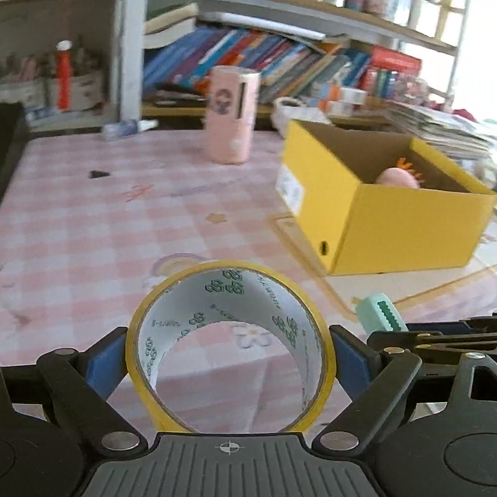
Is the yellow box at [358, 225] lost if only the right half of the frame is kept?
no

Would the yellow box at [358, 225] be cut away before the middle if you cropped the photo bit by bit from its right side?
yes

